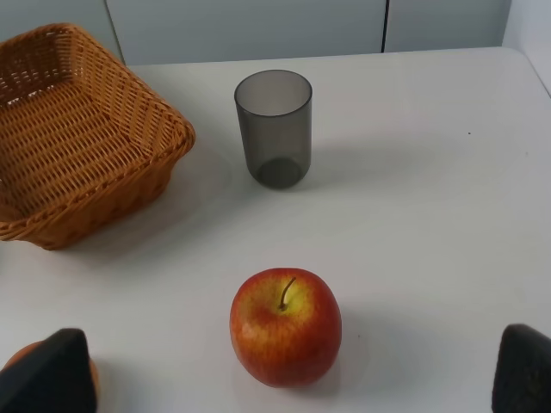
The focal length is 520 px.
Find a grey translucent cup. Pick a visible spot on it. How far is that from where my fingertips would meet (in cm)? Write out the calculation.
Where the fingertips would meet: at (293, 342), depth ≈ 12.0 cm
Grey translucent cup: at (274, 128), depth ≈ 44.8 cm
Ahead = object depth - fingertip depth = 44.8 - 12.0 = 32.8 cm
Right of the fingertips ≈ -0.4 cm
Down from the fingertips ≈ -10.1 cm
Straight-line distance = √(ahead² + right² + down²) = √(32.8² + (-0.4)² + (-10.1)²) = 34.3 cm
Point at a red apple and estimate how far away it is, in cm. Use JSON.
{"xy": [284, 325], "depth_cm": 33.6}
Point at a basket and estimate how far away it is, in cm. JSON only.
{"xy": [78, 146], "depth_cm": 56.0}
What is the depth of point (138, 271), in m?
0.46
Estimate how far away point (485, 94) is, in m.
0.59
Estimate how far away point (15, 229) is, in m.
0.41
